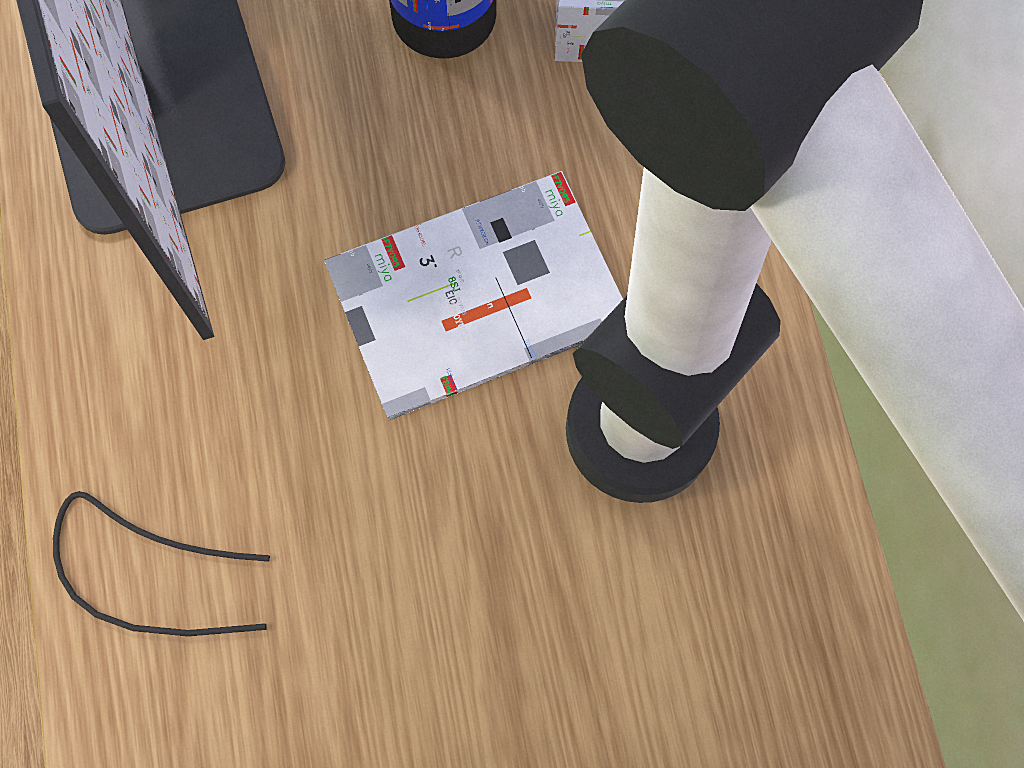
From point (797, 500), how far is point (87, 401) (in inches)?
21.09

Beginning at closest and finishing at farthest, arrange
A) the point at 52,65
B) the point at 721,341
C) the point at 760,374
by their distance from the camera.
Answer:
1. the point at 52,65
2. the point at 721,341
3. the point at 760,374

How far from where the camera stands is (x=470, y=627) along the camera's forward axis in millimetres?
873

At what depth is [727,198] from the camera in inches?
17.64

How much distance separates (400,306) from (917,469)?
0.636m

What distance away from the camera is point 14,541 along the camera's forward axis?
1692 mm

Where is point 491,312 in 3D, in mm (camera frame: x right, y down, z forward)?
(-16, -55, 935)

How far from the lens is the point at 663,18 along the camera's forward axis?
0.405m

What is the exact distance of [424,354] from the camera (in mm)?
924

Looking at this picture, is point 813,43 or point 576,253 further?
point 576,253

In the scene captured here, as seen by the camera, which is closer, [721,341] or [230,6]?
[721,341]

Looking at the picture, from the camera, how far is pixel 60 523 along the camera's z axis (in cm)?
88.8

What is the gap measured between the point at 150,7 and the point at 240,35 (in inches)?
3.16

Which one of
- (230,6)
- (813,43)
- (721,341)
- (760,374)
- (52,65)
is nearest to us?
(813,43)

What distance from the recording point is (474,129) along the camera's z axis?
992mm

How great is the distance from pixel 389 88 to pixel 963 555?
0.715 metres

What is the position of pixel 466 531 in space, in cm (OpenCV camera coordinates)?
(-3.3, 10.8, 89.3)

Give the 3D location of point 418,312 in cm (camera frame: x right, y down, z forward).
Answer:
(-7.1, -5.5, 93.4)

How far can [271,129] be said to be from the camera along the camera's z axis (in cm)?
97.8

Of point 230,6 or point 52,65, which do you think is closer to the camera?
point 52,65

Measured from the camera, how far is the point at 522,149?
0.987 metres

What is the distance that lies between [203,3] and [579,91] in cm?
32.0

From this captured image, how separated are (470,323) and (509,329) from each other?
3.0 centimetres
